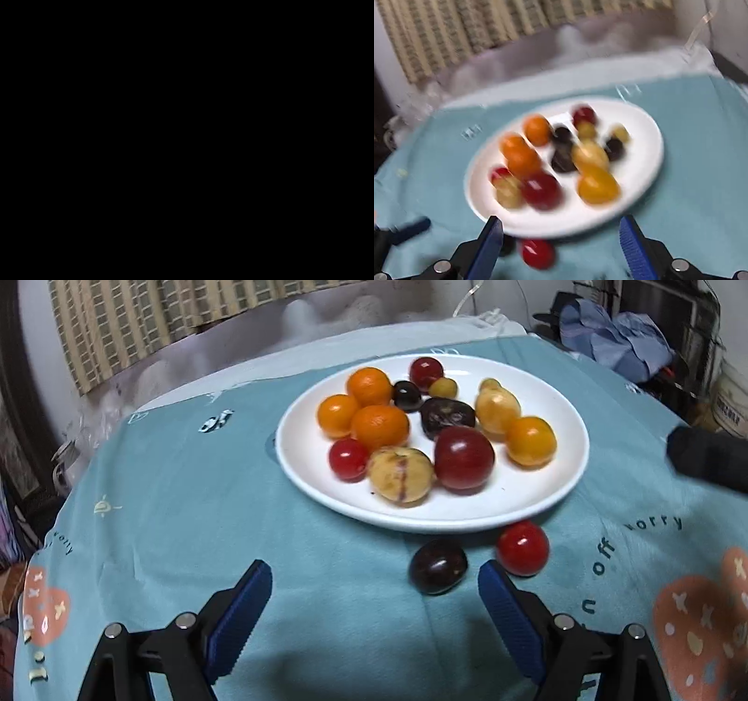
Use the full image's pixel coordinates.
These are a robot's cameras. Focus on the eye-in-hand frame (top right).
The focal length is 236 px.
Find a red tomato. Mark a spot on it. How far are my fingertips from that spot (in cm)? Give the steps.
Where the fingertips would meet: pixel (564, 225), depth ~ 12.9 cm
Red tomato: pixel (537, 253), depth ~ 19.6 cm
Forward = object depth - fingertip depth = 19.6 - 12.9 = 6.7 cm
Right of the fingertips ~ -2.3 cm
Down from the fingertips ~ 4.6 cm
Total distance = sqrt(forward**2 + right**2 + down**2) = sqrt(6.7**2 + (-2.3)**2 + 4.6**2) = 8.4 cm
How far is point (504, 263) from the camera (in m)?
0.22
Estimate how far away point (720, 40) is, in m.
0.81
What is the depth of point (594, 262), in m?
0.19
